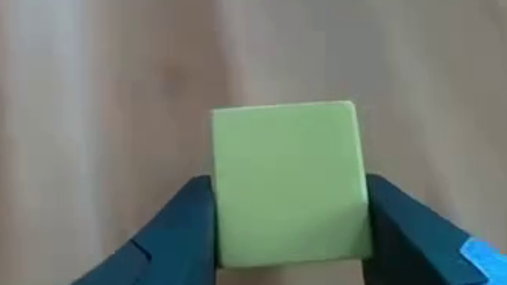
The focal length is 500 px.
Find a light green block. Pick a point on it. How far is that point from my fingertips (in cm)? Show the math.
Where the fingertips would meet: at (284, 197), depth ~ 10.9 cm
Light green block: at (290, 186), depth ~ 9.5 cm
Ahead = object depth - fingertip depth = 9.5 - 10.9 = -1.4 cm
Right of the fingertips ~ 0.0 cm
Down from the fingertips ~ -0.5 cm
Distance = sqrt(ahead**2 + right**2 + down**2) = sqrt((-1.4)**2 + 0.0**2 + (-0.5)**2) = 1.5 cm
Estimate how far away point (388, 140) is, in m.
0.14
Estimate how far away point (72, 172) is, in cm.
14.6
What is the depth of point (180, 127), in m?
0.14
